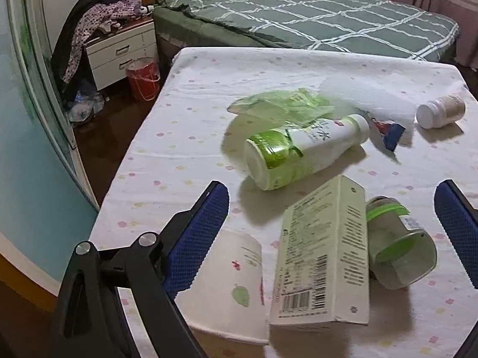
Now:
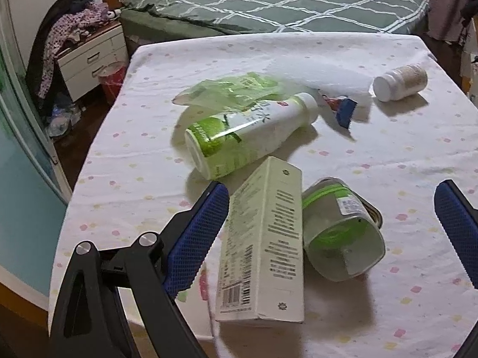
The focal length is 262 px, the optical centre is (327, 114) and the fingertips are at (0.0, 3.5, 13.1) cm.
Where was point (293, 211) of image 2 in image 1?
[360, 225]
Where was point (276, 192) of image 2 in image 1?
[346, 208]
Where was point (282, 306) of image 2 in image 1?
[353, 309]
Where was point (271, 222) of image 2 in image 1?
[344, 234]
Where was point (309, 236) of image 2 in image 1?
[375, 248]
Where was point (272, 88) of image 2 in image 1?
[327, 107]
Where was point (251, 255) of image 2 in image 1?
[326, 264]
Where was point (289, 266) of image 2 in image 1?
[358, 274]
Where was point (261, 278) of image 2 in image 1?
[337, 285]
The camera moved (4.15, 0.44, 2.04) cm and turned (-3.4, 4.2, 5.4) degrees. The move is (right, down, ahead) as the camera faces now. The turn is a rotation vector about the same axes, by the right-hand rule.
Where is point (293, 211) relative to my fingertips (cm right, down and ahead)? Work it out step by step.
In image 1: (360, 225)
Lens distortion: too large to triangulate
Depth ≈ 16.6 cm
Right of the camera ≈ -2.3 cm
Down from the camera ≈ 6.6 cm
From the fingertips = (right, down, depth) - fingertips = (-2.3, 6.6, 16.6) - (0.0, 3.5, 13.1) = (-2.3, 3.1, 3.5) cm
Between the fingers? no
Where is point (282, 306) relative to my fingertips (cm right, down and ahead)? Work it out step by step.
In image 1: (353, 309)
Lens distortion: too large to triangulate
Depth ≈ 11.1 cm
Right of the camera ≈ -2.5 cm
Down from the camera ≈ 10.4 cm
From the fingertips = (right, down, depth) - fingertips = (-2.5, 10.4, 11.1) - (0.0, 3.5, 13.1) = (-2.5, 6.9, -2.0) cm
Between the fingers? no
